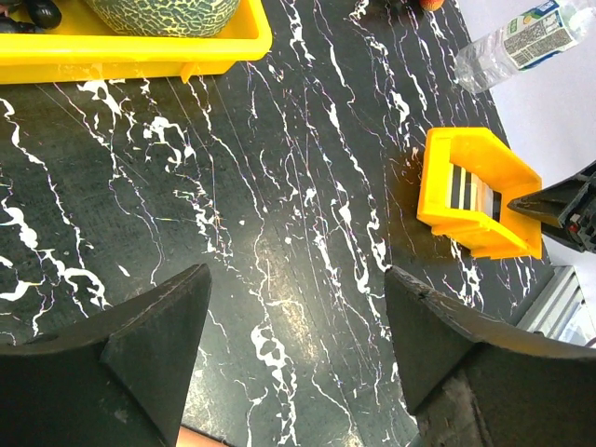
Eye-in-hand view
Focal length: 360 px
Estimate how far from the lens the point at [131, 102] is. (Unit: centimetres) Roughly 28.0 centimetres.
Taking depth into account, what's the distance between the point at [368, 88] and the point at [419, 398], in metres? That's roughly 0.406 metres.
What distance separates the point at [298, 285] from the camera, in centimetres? Roughly 34.0 centimetres.
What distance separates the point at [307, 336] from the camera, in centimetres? Around 33.6 centimetres.
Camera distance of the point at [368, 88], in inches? I'd say 17.4 inches.
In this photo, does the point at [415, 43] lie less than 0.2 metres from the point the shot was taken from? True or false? false
